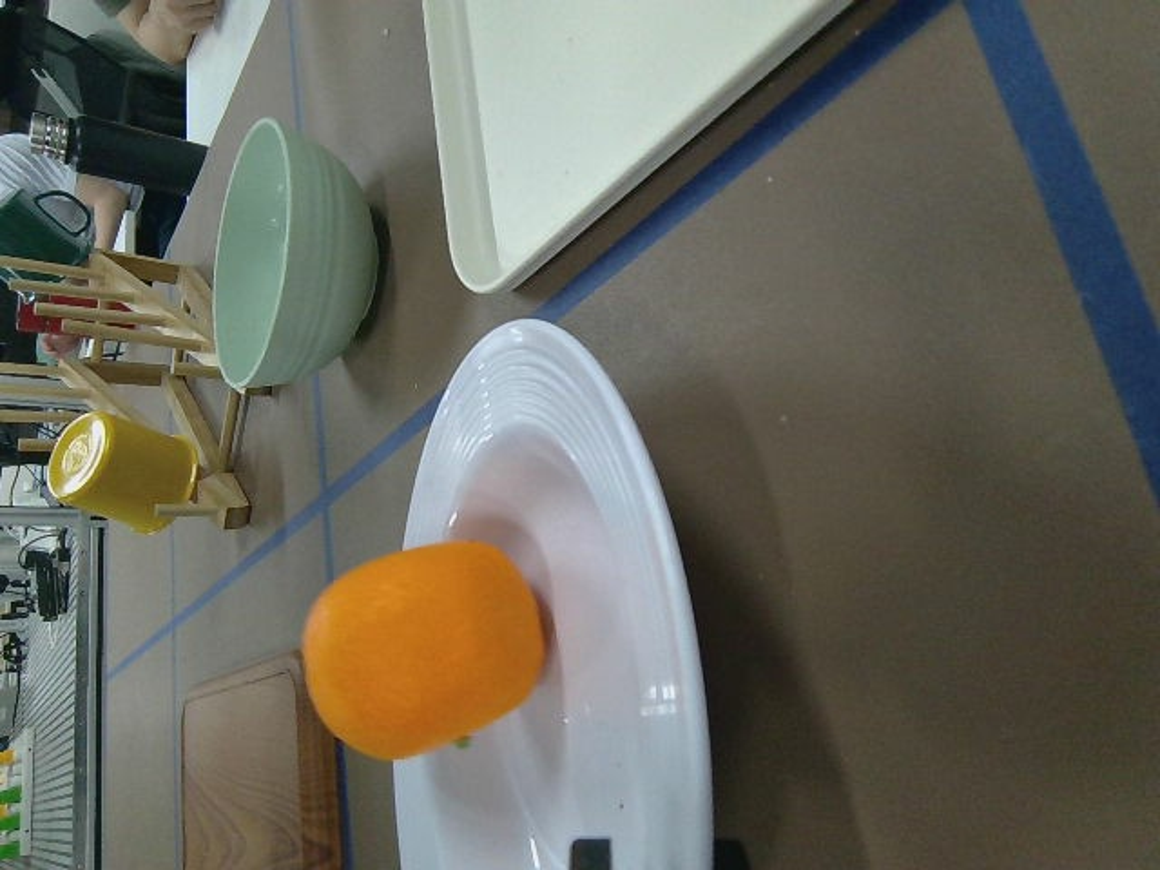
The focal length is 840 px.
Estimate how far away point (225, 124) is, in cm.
71.1
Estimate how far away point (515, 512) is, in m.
0.258
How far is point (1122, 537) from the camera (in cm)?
14.7
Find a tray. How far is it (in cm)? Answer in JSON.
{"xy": [566, 100], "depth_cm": 29.2}
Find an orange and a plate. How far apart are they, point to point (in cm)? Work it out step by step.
Orange: pixel (425, 638), depth ≈ 23.4 cm
Plate: pixel (533, 466), depth ≈ 24.1 cm
Gap across the image ≈ 5.6 cm
Depth gap = 24.1 − 23.4 = 0.7 cm
Distance = √(gap across the image² + depth gap²) = √(5.6² + 0.7²) = 5.6 cm
